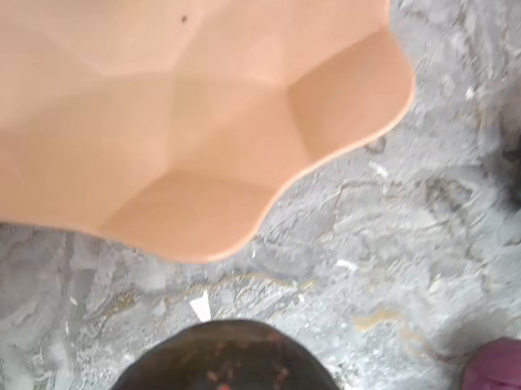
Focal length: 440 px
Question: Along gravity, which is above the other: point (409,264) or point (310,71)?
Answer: Point (310,71)

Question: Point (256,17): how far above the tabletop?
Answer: Around 1.7 centimeters

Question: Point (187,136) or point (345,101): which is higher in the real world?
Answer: Point (345,101)

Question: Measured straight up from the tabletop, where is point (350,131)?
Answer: Around 6.1 centimeters

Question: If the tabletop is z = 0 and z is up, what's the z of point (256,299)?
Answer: Around 0.0 centimeters

